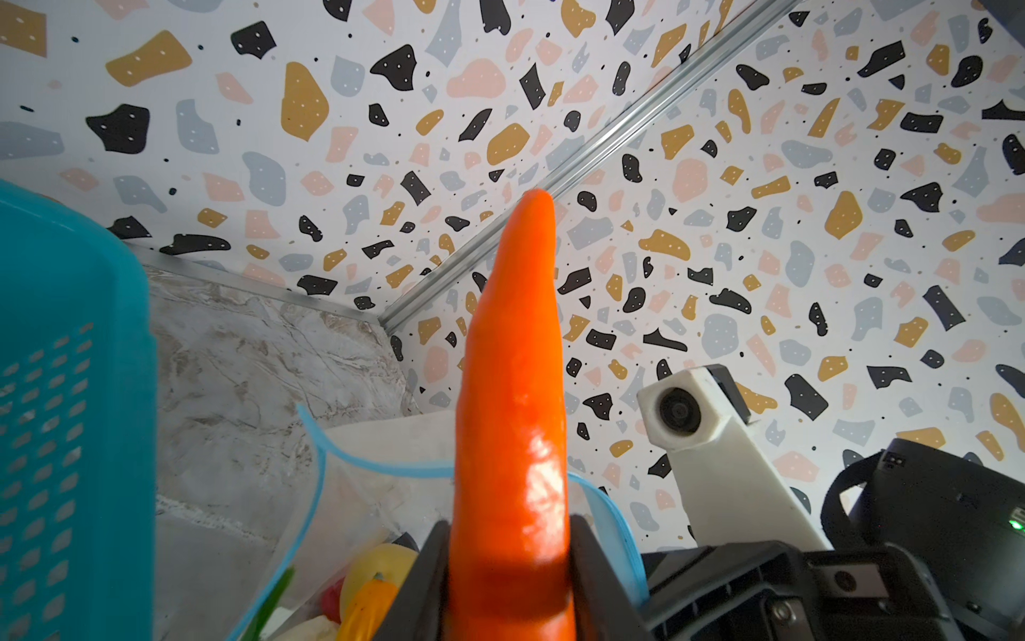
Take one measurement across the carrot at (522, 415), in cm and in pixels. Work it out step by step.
Real size ≈ 2.4 cm
Edge pixels: (456, 415), (565, 415)
Size in pixels = 565 - 456 = 109 px
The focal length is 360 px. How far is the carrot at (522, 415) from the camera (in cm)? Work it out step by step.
Distance = focal length * real size / size in pixels = 360 * 2.4 / 109 = 7.9 cm
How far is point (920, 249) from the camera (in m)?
0.480
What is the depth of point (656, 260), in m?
0.563
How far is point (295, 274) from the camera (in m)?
0.473
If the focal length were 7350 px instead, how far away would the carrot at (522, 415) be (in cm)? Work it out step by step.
Distance = focal length * real size / size in pixels = 7350 * 2.4 / 109 = 161.8 cm
